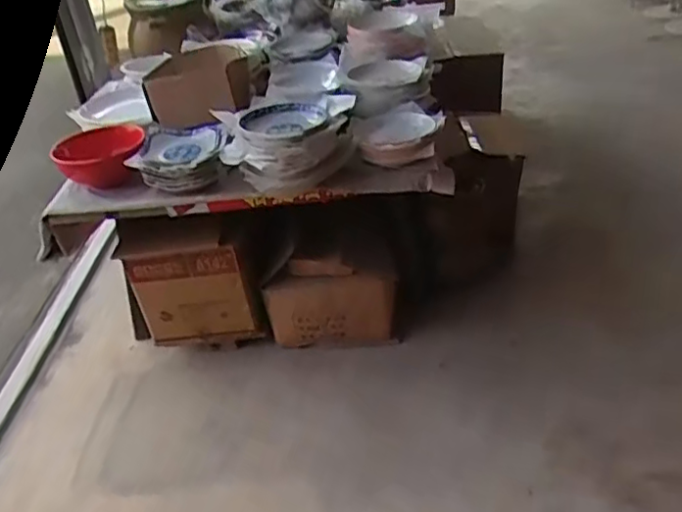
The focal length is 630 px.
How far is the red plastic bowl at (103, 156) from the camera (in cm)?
146.7
